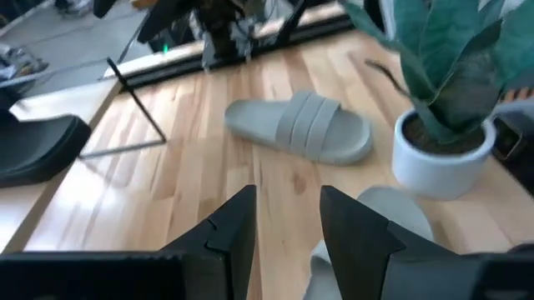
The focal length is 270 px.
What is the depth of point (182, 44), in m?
1.847
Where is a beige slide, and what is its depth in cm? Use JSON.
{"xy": [303, 125], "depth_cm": 38.9}
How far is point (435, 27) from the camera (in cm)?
23.9
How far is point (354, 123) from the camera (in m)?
0.400
